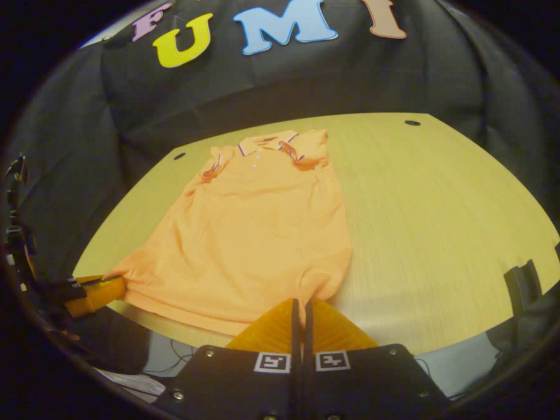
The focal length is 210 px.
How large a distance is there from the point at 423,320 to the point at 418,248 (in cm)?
9.9

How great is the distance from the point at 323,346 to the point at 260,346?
32 mm

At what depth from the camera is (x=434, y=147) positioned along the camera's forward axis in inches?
13.46

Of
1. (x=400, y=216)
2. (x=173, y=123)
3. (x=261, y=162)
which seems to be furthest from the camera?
(x=173, y=123)

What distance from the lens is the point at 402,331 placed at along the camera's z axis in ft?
0.42

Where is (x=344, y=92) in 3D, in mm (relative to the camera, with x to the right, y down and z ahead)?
(219, -485, 584)

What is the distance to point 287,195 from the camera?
1.070 feet

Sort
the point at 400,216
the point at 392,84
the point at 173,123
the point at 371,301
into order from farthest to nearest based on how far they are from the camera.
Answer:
1. the point at 173,123
2. the point at 392,84
3. the point at 400,216
4. the point at 371,301

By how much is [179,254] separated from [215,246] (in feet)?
0.20

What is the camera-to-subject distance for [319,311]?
0.12 metres

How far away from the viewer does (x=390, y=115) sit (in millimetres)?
557

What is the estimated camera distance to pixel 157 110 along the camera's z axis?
70.0 cm

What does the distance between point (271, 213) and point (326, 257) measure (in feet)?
0.39

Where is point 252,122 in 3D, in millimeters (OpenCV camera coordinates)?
(-116, -386, 716)

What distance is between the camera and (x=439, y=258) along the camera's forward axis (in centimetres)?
17.3

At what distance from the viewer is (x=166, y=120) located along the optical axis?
73.4 centimetres

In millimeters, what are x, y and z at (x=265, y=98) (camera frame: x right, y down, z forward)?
(-66, -469, 644)

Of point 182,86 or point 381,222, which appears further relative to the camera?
point 182,86

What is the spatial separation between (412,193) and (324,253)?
17.9cm

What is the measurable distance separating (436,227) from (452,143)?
13.53 inches

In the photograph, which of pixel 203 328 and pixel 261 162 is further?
pixel 261 162

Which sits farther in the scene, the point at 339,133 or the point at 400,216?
the point at 339,133

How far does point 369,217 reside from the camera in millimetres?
250
